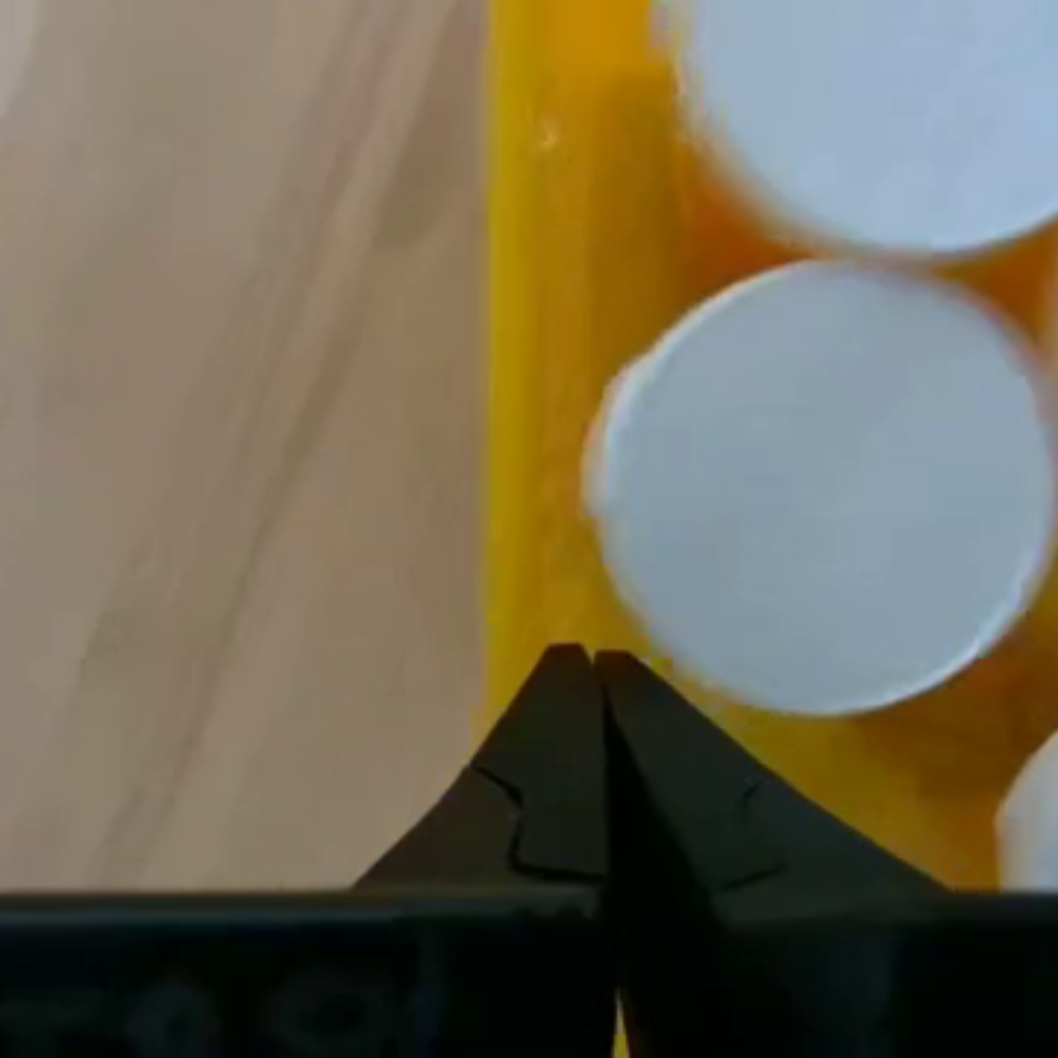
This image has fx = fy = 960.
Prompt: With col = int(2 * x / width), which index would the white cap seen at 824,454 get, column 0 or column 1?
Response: column 1

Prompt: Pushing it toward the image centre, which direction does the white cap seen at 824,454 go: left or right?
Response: left

